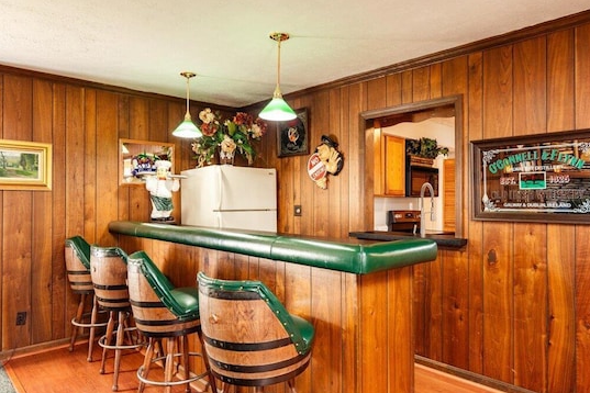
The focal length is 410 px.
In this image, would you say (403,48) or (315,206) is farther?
(315,206)

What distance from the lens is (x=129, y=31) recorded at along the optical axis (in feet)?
8.72

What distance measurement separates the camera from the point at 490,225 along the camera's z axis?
2.73 metres

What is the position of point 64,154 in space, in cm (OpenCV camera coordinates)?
(-203, -37, 370)

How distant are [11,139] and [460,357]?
12.8 feet

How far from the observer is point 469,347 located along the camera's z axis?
2.83 metres

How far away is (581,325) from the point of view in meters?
2.31

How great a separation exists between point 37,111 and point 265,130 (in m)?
2.01

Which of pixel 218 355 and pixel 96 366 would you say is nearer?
pixel 218 355

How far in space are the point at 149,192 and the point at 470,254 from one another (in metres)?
2.86

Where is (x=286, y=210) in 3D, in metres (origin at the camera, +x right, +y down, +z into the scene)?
(-0.09, 0.15, 4.37)

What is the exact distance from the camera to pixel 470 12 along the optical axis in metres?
2.31

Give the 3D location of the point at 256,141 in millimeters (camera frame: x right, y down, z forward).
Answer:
(-432, -630, 4650)

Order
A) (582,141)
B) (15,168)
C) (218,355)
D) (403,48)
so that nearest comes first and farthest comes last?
(218,355) → (582,141) → (403,48) → (15,168)

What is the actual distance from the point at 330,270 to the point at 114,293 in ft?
5.51

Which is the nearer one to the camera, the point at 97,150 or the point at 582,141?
the point at 582,141

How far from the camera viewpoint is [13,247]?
348cm

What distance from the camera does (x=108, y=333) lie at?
305 cm

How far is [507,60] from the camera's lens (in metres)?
2.64

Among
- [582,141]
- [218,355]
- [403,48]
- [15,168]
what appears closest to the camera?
[218,355]

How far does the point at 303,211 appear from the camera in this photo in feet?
13.6

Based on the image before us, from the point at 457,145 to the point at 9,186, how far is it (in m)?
3.56

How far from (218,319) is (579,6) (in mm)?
2516
